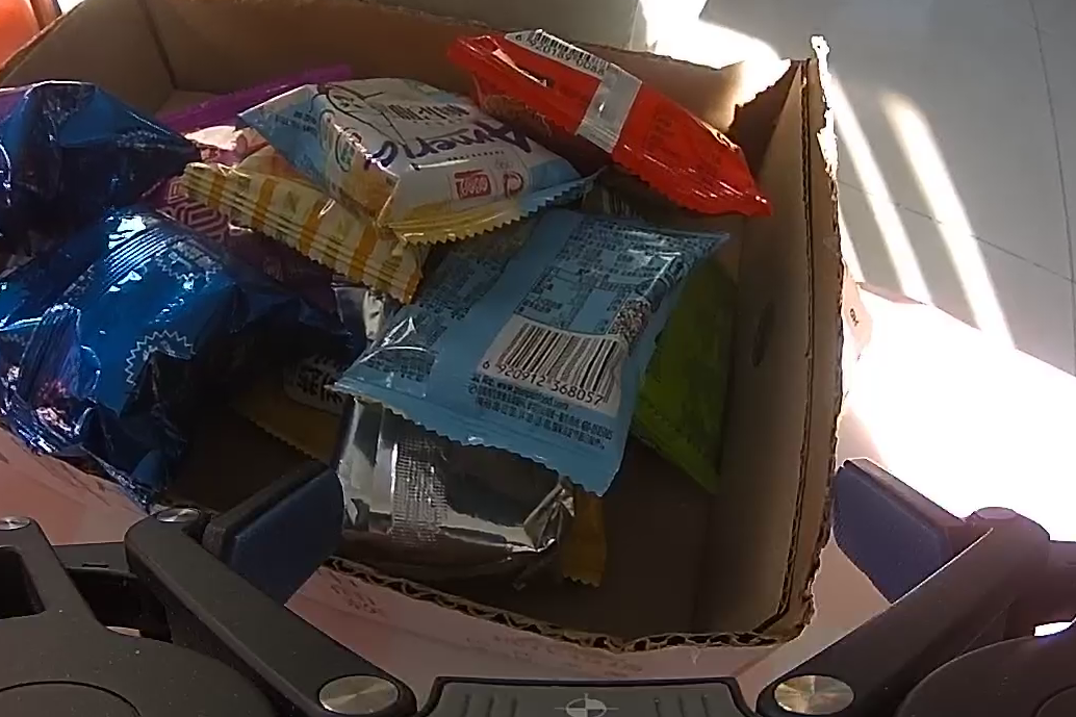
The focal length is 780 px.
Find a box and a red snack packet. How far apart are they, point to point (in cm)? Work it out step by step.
Box: pixel (700, 573), depth ≈ 20.7 cm
Red snack packet: pixel (590, 99), depth ≈ 20.9 cm
Gap in the image plane ≈ 13.6 cm
Depth gap = 20.9 − 20.7 = 0.2 cm
Total distance = √(gap in the image plane² + depth gap²) = √(13.6² + 0.2²) = 13.6 cm
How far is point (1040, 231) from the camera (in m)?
0.810
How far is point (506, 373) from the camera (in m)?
0.166
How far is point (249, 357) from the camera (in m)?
0.183
